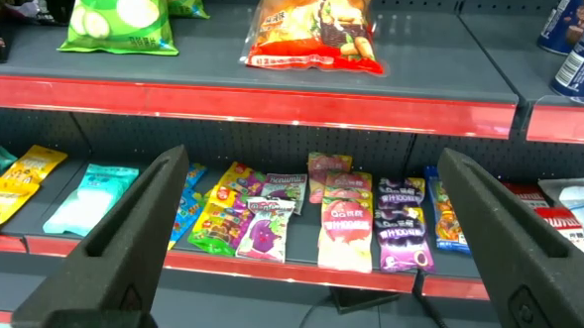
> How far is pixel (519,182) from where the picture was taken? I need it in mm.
832 millimeters
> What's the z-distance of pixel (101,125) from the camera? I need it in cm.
87.0 centimeters
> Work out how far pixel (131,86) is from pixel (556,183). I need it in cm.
95.0 centimeters
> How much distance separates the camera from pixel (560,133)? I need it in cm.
38.5 centimeters
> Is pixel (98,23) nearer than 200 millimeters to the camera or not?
No
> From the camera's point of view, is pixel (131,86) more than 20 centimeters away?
Yes
